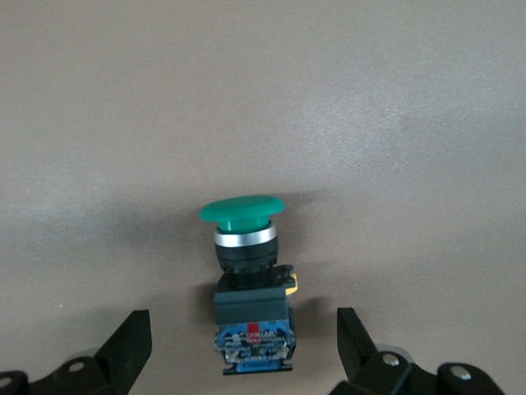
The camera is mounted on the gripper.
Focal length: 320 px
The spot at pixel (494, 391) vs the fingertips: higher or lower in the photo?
Lower
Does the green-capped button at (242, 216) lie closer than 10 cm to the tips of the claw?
Yes
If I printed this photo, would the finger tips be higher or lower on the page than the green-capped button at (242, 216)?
Lower
